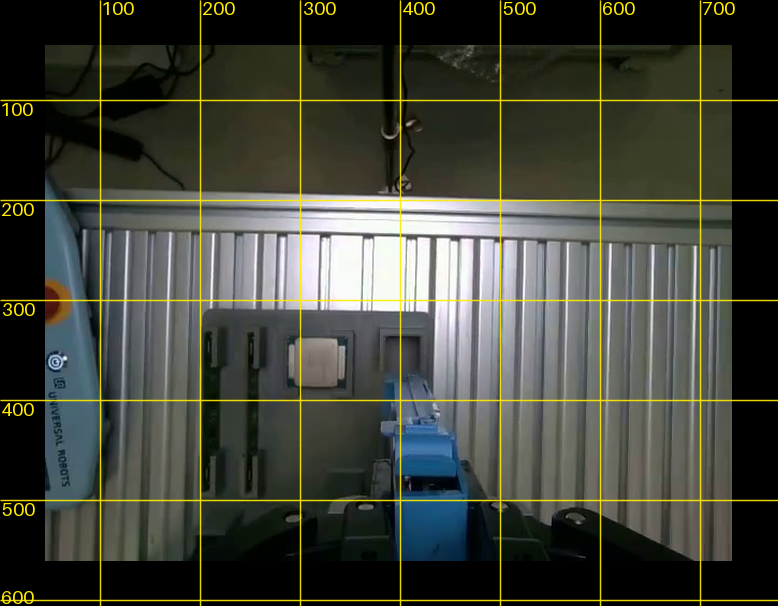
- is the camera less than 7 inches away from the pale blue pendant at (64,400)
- no
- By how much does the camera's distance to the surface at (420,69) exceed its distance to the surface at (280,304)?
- 33.0 inches
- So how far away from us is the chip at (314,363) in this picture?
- 14.1 inches
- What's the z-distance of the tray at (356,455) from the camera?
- 14.6 inches
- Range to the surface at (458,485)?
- 4.3 inches
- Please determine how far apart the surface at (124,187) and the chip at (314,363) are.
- 46.1 inches
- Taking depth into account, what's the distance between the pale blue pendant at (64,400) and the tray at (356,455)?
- 9.7 inches
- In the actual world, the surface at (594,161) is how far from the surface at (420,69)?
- 22.6 inches
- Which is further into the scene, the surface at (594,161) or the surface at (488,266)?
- the surface at (594,161)
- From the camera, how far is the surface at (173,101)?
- 47.9 inches
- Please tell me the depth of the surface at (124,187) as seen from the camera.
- 47.6 inches
